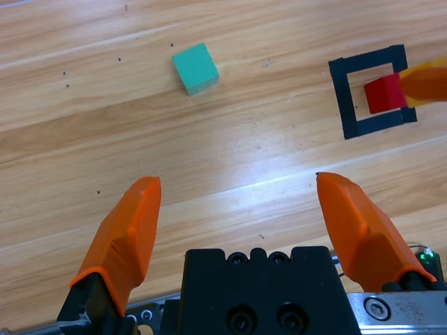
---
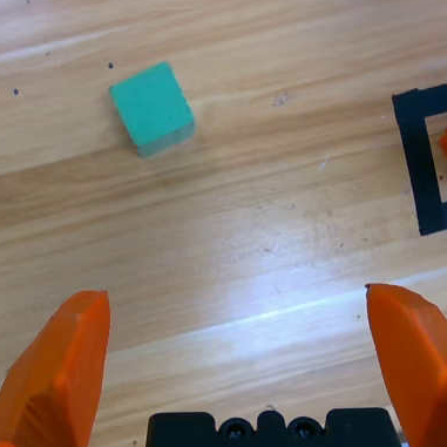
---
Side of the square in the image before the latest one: right.
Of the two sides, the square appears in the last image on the right.
